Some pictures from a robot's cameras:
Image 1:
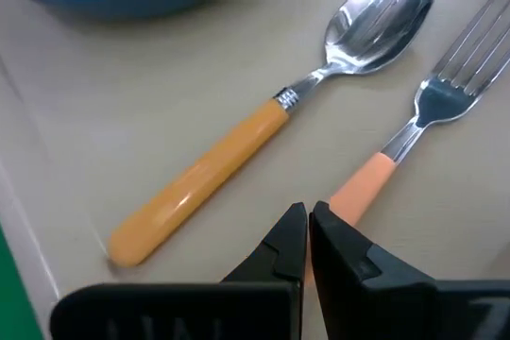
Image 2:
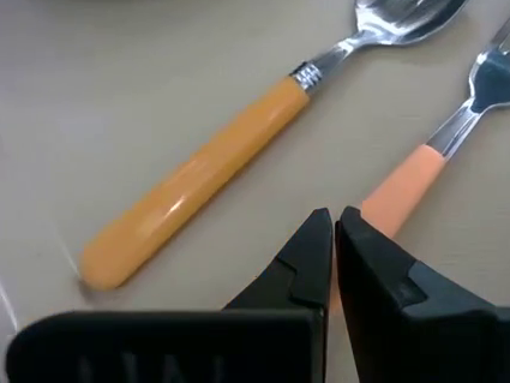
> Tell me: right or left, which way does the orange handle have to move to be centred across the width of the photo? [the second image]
Right.
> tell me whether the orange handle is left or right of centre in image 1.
Left.
